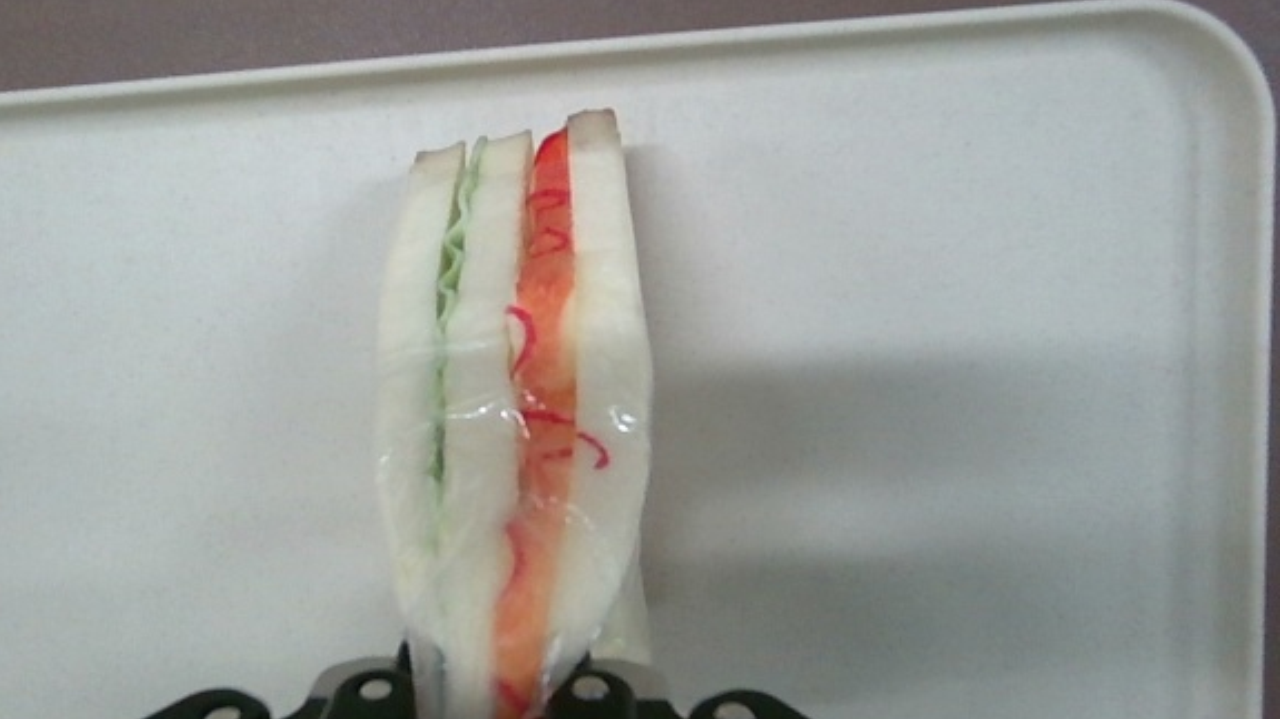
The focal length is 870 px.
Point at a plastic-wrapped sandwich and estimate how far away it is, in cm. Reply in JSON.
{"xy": [515, 361], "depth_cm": 14.4}
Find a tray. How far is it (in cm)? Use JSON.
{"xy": [956, 250], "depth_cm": 21.9}
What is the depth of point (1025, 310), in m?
0.220
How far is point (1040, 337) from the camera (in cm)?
22.1
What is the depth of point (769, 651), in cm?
23.3
